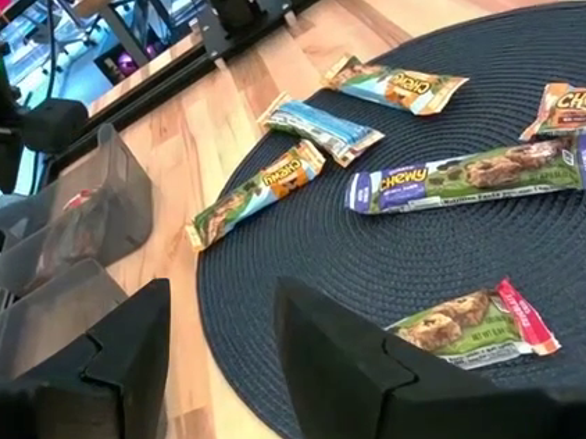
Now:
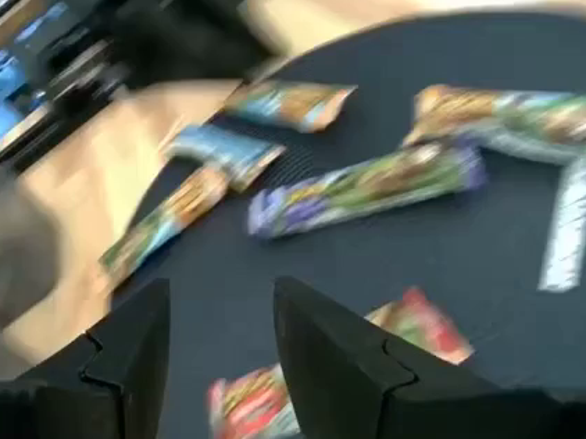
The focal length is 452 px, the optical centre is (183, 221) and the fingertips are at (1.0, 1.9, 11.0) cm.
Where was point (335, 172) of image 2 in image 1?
[438, 162]
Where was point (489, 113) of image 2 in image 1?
out of view
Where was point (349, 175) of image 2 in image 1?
[452, 166]
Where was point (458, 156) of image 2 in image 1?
[579, 156]
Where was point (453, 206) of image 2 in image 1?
[566, 203]
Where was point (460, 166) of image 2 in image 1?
[579, 166]
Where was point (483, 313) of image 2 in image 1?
[582, 310]
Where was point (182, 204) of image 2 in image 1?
[277, 177]
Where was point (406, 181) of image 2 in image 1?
[515, 176]
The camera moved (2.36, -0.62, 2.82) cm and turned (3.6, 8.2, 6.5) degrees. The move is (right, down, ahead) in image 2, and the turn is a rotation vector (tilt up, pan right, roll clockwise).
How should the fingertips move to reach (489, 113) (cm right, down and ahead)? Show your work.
Match in image 1: out of view, so can't triangulate
Depth by eye ~ 26.3 cm
Right of the camera ~ 18.1 cm
Down from the camera ~ -6.4 cm
Offset = (right, down, depth) - fingertips = (18.1, -6.4, 26.3) - (1.0, 1.9, 11.0) = (17.1, -8.3, 15.3) cm
Would the fingertips close on that exact spot? no
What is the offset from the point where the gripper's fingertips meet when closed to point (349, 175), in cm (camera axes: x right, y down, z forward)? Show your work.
Match in image 1: (452, 166)
Lens distortion: small, but the shift is too small to rely on once the turn is undone
Depth by eye ~ 29.4 cm
Right of the camera = (x - centre x) * depth / focal length = (349 - 183) * 29.4 / 452 = 10.8 cm
Down from the camera = (y - centre y) * depth / focal length = (175 - 221) * 29.4 / 452 = -3.0 cm
Offset = (right, down, depth) - fingertips = (10.8, -3.0, 29.4) - (1.0, 1.9, 11.0) = (9.8, -4.9, 18.4) cm
Would the fingertips close on that exact spot? no
